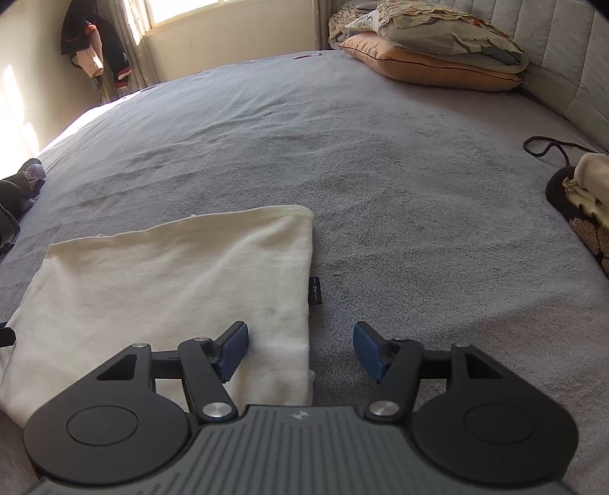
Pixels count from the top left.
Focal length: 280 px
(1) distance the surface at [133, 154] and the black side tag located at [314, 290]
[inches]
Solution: 19.2 in
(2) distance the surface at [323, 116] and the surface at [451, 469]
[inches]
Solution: 18.5 in
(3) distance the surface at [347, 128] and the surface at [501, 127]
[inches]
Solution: 10.9 in
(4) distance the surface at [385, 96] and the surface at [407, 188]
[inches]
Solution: 13.3 in
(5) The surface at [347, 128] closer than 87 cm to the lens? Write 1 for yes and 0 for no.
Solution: 1
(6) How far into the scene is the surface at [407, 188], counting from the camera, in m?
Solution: 0.264 m
